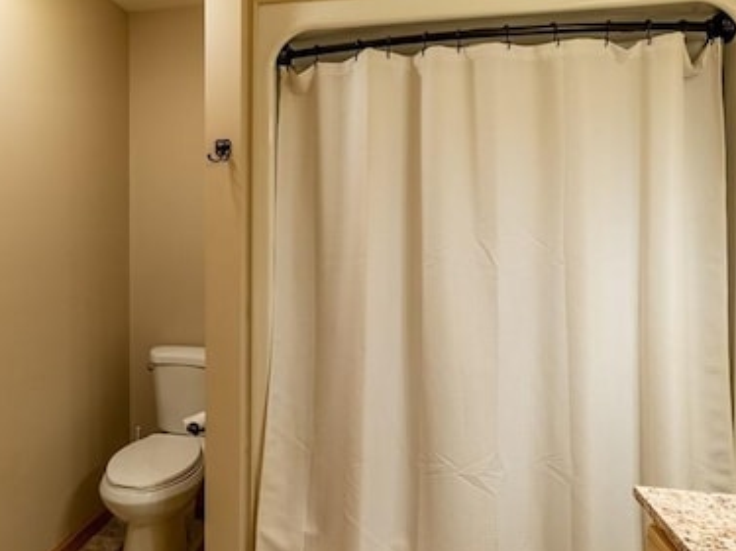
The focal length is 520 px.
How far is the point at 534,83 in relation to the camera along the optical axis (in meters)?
1.64

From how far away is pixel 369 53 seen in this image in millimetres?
1649

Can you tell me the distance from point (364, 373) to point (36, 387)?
4.20 feet

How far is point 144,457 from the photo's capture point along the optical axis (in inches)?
77.5

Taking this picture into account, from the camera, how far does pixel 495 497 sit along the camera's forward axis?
1.66 metres

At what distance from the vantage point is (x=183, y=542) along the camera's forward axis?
2.02 metres

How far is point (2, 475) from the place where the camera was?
1.70 metres

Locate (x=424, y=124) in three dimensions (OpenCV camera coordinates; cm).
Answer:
(17, -47, 164)

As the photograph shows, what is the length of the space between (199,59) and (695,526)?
246cm

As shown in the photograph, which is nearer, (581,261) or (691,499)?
(691,499)

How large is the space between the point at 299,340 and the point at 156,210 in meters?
1.24

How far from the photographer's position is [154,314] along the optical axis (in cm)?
250

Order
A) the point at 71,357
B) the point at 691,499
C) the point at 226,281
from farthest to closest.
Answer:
the point at 71,357
the point at 226,281
the point at 691,499

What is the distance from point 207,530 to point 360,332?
2.68 ft

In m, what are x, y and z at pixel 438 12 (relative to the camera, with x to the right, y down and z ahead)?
(0.20, -0.80, 1.60)

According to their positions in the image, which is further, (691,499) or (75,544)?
(75,544)

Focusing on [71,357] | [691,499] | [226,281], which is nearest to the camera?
[691,499]

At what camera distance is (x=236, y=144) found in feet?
5.11

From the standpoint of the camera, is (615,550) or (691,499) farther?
(615,550)

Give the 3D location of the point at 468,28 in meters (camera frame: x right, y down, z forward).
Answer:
(0.31, -0.80, 1.70)

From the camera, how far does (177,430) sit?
2.32 meters

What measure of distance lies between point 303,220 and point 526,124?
29.5 inches

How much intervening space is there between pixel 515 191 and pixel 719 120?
601 mm
